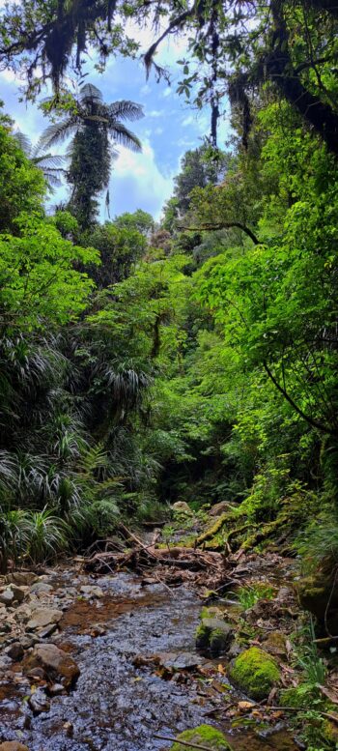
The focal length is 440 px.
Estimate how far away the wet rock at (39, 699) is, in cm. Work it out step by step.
Edge pixels: (36, 688), (45, 711)
Real span ≈ 17.1 cm
Span in the image = sqrt((45 - 36)^2 + (711 - 688)^2) = 25 px
Depth = focal length * real span / span in the image = 440 * 17.1 / 25 = 301.0 cm
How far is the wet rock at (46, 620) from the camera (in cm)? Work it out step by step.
Edge pixels: (25, 626), (62, 612)
Real span ≈ 39.4 cm
Span in the image = sqrt((62 - 25)^2 + (626 - 612)^2) = 40 px
Depth = focal length * real span / span in the image = 440 * 39.4 / 40 = 433.4 cm
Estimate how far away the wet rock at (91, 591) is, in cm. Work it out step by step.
Edge pixels: (79, 591), (103, 592)
Real span ≈ 29.1 cm
Span in the image = sqrt((103 - 79)^2 + (592 - 591)^2) = 24 px
Depth = focal length * real span / span in the image = 440 * 29.1 / 24 = 533.5 cm
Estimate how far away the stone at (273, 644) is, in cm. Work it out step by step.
Edge pixels: (274, 631), (274, 656)
Real span ≈ 20.4 cm
Span in the image = 656 - 631 = 25 px
Depth = focal length * real span / span in the image = 440 * 20.4 / 25 = 359.0 cm
